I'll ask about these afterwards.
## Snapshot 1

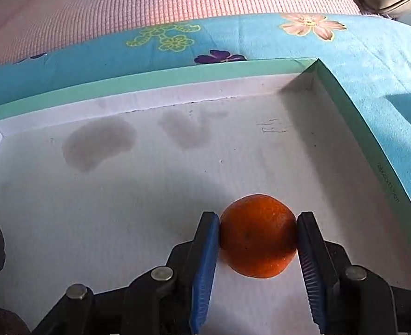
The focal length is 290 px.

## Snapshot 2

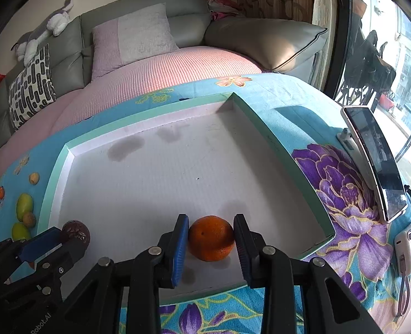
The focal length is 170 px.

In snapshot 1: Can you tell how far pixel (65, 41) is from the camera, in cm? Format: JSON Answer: {"estimate_cm": 33.6}
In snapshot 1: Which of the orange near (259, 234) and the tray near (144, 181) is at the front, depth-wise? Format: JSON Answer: {"estimate": "orange"}
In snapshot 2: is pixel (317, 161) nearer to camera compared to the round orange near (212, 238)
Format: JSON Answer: {"estimate": false}
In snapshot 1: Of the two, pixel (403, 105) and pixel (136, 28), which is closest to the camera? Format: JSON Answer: {"estimate": "pixel (403, 105)"}
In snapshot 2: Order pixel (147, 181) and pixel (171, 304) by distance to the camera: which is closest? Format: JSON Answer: {"estimate": "pixel (171, 304)"}
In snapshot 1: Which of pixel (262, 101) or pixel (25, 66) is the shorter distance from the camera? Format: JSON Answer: {"estimate": "pixel (262, 101)"}
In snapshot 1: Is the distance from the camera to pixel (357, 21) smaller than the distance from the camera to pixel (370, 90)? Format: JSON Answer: {"estimate": false}
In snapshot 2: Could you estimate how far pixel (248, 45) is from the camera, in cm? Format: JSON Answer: {"estimate_cm": 46.7}
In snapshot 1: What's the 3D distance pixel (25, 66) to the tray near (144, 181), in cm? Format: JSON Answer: {"estimate_cm": 25.4}
